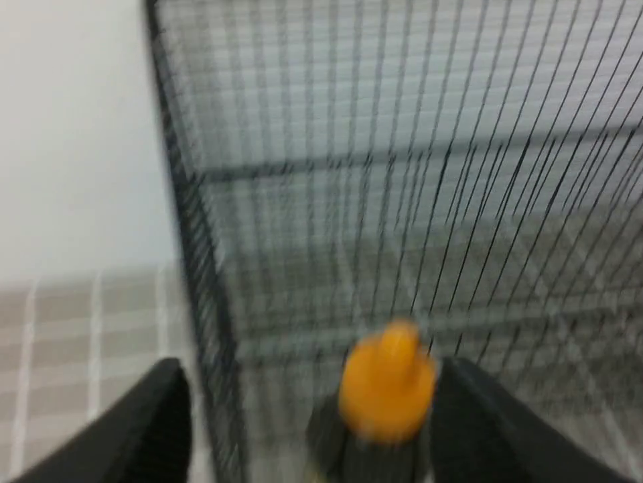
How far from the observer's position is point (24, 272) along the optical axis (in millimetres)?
467

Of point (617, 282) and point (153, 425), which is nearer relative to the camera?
point (153, 425)

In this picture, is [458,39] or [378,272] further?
[378,272]

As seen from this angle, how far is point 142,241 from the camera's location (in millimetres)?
474

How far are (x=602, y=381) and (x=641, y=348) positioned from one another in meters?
0.043

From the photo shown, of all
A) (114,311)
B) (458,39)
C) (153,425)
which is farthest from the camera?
(114,311)

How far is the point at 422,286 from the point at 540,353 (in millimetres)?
96

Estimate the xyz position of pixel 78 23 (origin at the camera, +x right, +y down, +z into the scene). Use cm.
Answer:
(-12.5, -11.1, 30.9)

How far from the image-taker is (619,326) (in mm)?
455

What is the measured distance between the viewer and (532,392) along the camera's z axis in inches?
16.55

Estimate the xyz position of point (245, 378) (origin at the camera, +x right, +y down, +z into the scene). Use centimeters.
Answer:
(-5.2, 9.4, 41.5)

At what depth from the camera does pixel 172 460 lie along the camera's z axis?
99 millimetres

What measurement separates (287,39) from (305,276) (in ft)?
0.633

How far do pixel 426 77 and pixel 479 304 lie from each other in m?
0.177

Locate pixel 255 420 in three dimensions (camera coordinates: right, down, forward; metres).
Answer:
(-0.043, 0.117, 0.394)

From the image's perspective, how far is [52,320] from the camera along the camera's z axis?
445 mm

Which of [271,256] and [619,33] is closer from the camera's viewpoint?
[619,33]

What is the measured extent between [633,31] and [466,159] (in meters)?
0.130

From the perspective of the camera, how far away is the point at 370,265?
1.572 feet

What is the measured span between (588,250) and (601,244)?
0.014 metres

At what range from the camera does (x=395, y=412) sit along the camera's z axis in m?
0.208

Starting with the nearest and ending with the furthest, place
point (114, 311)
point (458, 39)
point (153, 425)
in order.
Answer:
point (153, 425) → point (458, 39) → point (114, 311)

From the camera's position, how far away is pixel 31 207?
42.3 centimetres
